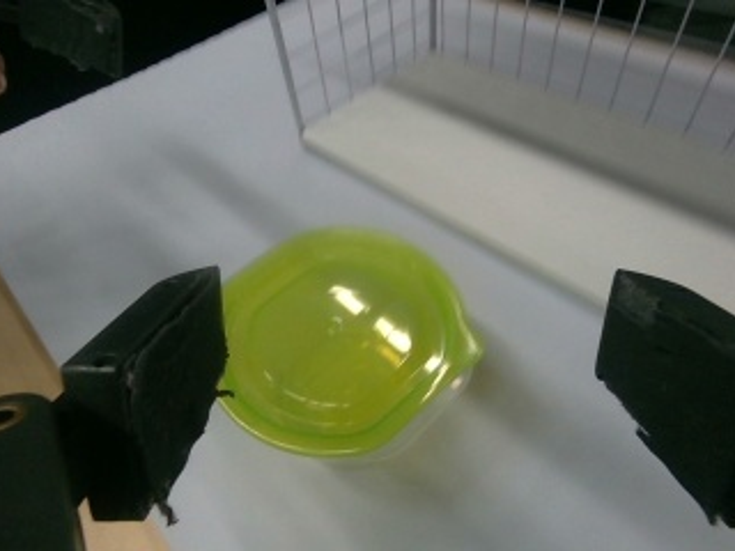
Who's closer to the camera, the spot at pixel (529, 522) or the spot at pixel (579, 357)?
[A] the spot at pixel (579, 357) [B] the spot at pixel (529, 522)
[B] the spot at pixel (529, 522)
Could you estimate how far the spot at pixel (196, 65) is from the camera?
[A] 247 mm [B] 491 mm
[B] 491 mm
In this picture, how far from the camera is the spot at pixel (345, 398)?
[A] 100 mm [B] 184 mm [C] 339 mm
[B] 184 mm
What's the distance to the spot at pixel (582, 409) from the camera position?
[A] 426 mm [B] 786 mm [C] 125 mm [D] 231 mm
[D] 231 mm
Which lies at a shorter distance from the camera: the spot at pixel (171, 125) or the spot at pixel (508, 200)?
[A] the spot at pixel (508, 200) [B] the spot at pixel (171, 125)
[A] the spot at pixel (508, 200)
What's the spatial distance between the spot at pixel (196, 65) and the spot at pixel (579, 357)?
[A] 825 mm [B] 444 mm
[B] 444 mm
